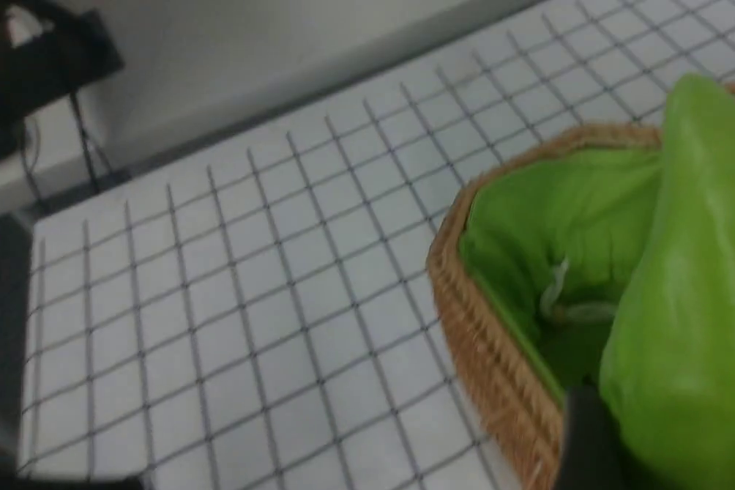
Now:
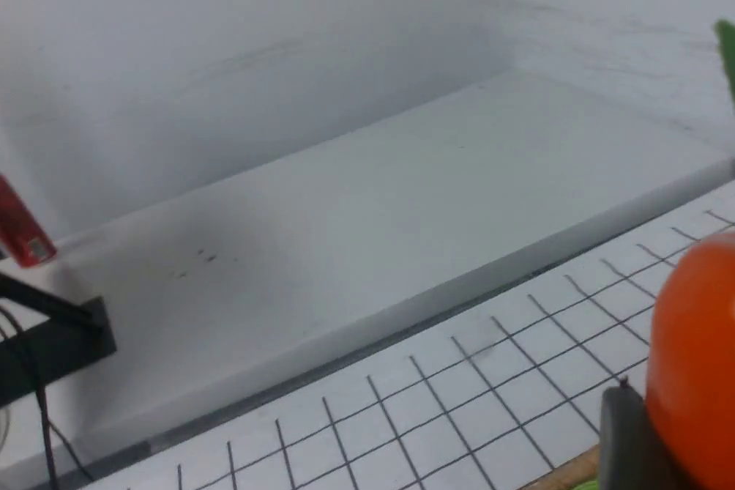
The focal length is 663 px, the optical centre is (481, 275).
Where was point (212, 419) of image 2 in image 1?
[225, 131]
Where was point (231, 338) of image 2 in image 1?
[233, 59]
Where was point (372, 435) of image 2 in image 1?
[369, 148]
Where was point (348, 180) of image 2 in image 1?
out of view
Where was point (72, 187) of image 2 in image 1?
out of view
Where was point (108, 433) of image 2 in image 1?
[137, 139]
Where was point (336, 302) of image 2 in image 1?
[328, 30]
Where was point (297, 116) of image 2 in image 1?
out of view
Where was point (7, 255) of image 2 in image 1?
out of view
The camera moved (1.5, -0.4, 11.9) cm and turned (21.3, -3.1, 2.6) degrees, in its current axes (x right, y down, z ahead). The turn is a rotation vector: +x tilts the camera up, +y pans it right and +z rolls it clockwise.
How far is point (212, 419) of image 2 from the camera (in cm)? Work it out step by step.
Same point in image 1: (225, 131)
Lens distortion: small
With the camera's turn undone = (225, 131) rotated by (-21.3, 3.1, -2.6) degrees = (267, 392)
Parallax in x = 267 - 212 = 55 px
Pixels from centre = 267 - 481 = -214 px
Depth = (focal length * move right - pixels from centre * move ahead) / parallax = (663 * 1.5 - (-214) * 11.9) / 55 = (994.5 - (-2546.6)) / 55 = 3541.1 / 55 = 64.4 cm
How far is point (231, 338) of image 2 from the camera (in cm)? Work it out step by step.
Same point in image 1: (233, 59)
Lens distortion: small
With the camera's turn undone = (233, 59) rotated by (-21.3, 3.1, -2.6) degrees = (280, 324)
Parallax in x = 280 - 231 = 49 px
Pixels from centre = 280 - 481 = -201 px
Depth = (focal length * move right - pixels from centre * move ahead) / parallax = (663 * 1.5 - (-201) * 11.9) / 49 = (994.5 - (-2391.9)) / 49 = 3386.4 / 49 = 69.1 cm
